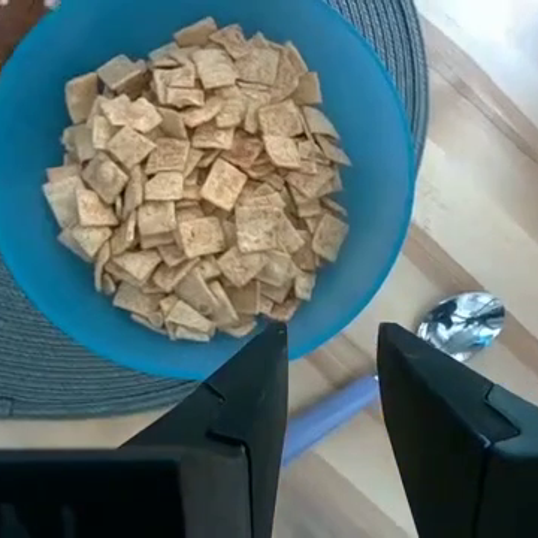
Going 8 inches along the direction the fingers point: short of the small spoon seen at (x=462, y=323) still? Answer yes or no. no
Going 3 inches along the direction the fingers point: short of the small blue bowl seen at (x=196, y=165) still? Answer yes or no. yes
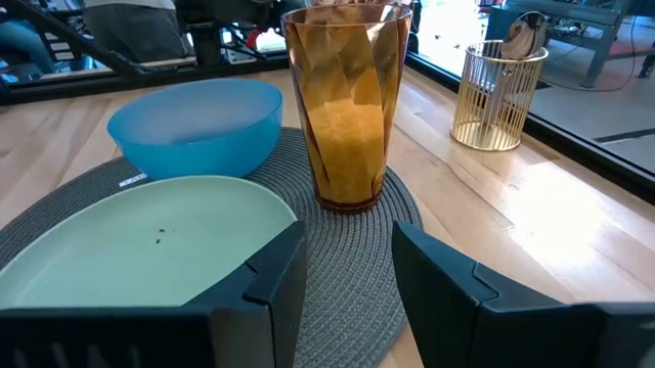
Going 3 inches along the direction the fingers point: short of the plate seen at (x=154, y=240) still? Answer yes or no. yes
